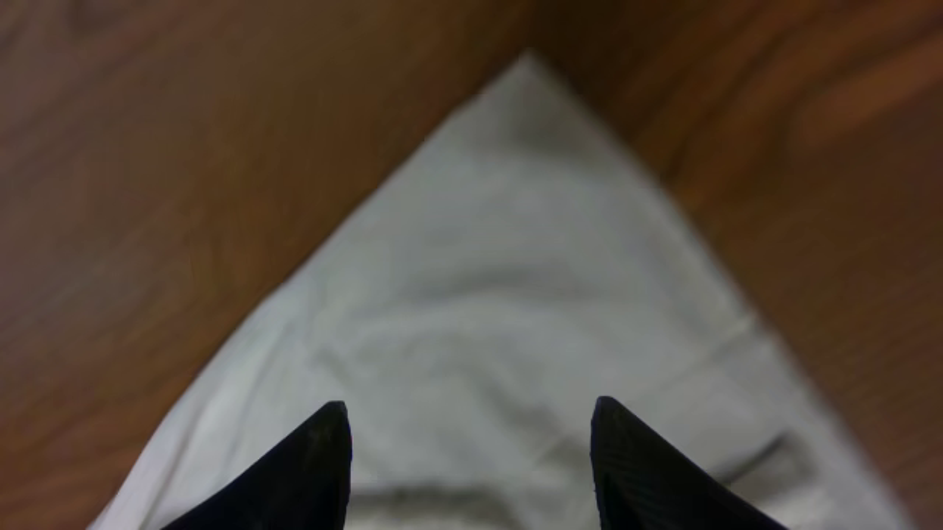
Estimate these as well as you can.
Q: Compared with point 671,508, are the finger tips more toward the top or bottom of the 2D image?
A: The finger tips are nearer the top of the 2D image than point 671,508.
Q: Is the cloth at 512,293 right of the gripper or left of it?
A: For the cloth at 512,293, it's right.
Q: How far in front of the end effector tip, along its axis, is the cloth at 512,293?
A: About 11.4 cm.
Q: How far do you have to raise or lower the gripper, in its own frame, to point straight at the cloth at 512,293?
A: You'd move 2.8 cm down.
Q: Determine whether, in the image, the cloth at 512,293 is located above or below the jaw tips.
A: In the image, the cloth at 512,293 is above the jaw tips.
